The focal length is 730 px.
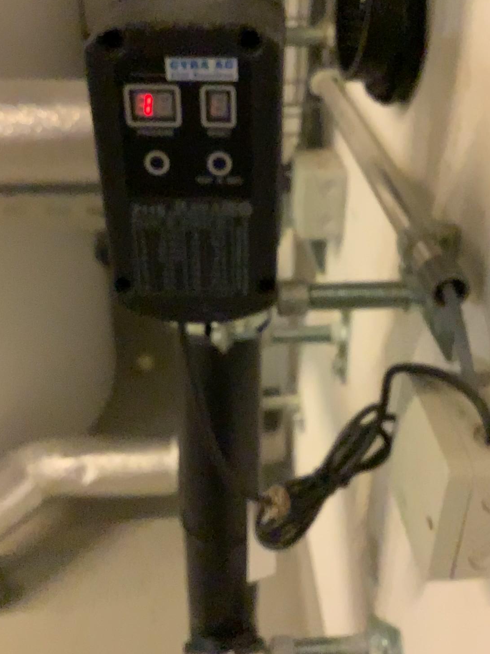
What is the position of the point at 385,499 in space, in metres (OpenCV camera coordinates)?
(0.12, 0.15, 0.65)

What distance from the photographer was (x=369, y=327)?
0.71 m

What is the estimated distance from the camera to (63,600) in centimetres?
122

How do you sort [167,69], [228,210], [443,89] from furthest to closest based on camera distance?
[443,89], [228,210], [167,69]

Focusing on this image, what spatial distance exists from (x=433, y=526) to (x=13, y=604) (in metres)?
1.03

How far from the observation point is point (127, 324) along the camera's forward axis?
5.39 feet

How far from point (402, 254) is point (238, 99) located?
0.86 ft

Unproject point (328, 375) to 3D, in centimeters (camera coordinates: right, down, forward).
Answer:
(11, 6, 95)

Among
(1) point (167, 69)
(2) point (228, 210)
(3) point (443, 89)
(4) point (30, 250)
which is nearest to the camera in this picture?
(1) point (167, 69)

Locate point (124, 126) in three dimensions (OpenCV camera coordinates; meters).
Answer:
(-0.05, -0.08, 0.27)

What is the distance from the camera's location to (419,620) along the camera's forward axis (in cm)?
56

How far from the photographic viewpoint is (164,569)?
4.18 feet

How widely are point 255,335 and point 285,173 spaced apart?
0.76ft

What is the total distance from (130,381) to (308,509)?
1.34 meters

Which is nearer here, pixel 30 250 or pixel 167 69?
pixel 167 69

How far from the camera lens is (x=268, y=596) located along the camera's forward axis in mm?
1222

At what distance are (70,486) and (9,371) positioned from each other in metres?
0.24

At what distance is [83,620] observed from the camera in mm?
1185

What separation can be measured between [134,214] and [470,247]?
220 millimetres

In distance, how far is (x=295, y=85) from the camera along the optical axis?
77cm

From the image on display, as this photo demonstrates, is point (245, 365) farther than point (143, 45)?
Yes

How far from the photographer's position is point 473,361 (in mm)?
431
